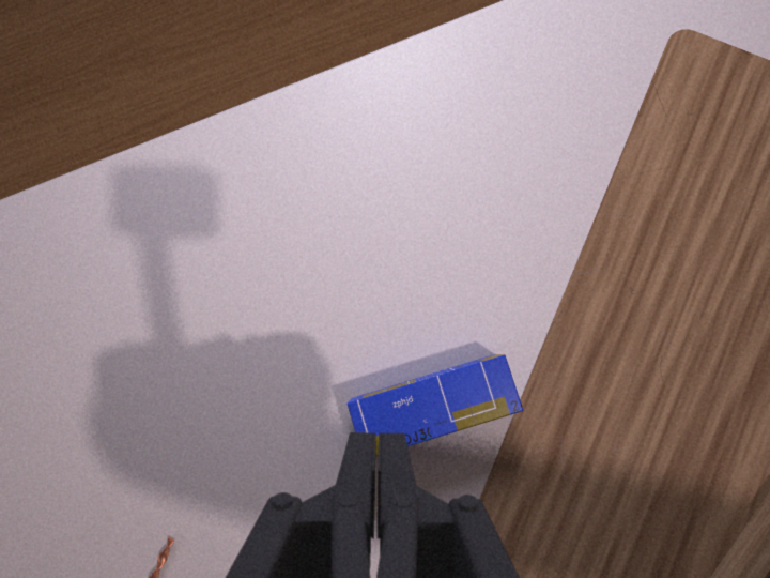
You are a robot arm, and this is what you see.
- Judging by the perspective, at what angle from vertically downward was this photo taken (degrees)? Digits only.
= 6
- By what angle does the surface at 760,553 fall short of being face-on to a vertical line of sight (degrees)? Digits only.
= 1
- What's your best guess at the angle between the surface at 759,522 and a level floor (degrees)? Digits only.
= 90
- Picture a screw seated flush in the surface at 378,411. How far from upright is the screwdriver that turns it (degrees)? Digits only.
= 0
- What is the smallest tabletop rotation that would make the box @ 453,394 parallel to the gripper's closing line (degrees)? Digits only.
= 18
